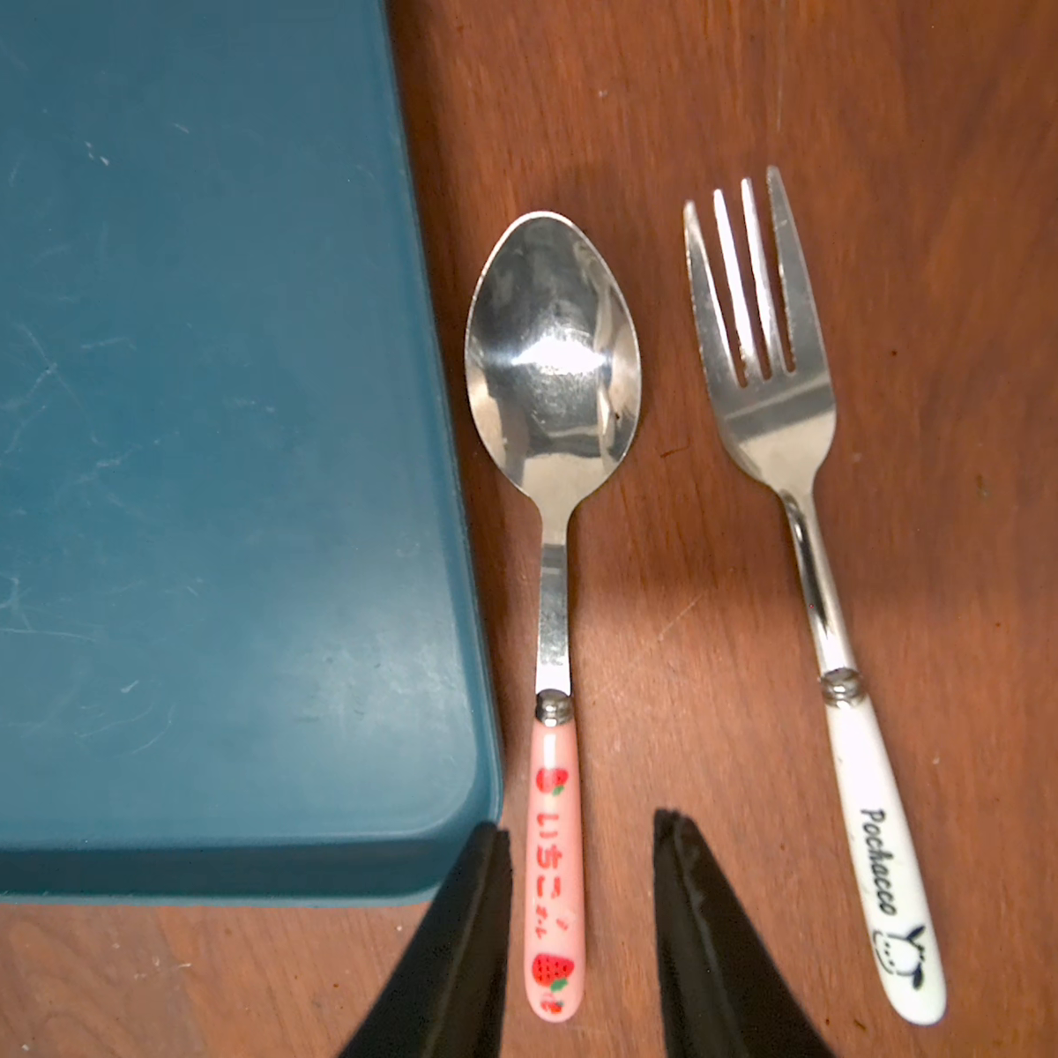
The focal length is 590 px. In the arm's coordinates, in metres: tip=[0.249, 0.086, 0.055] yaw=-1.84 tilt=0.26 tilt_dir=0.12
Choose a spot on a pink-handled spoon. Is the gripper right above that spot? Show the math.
Pink-handled spoon: pixel (553, 365)
Where the gripper would land: (612, 711)
Error right in the picture ≈ -0.011 m
Error up in the picture ≈ 0.073 m
Picture right, in the arm's axes = (cos(yaw), sin(yaw)) = (cos(-1.84), sin(-1.84)) = (-0.266, -0.964)
Picture up, in the arm's axes = (-sin(yaw), cos(yaw)) = (0.964, -0.266)
Move = error right × picture right + error up × picture up = -0.011 × (-0.266, -0.964) + 0.073 × (0.964, -0.266) = (0.073, -0.009) m
New position = tip + move = (0.249, 0.086) + (0.073, -0.009) = (0.322, 0.077) m
Length of the move = √(0.073² + (-0.009)²) = 0.074 m
Lined up (within 0.02 m)? 0.074 ≥ 0.02, so no
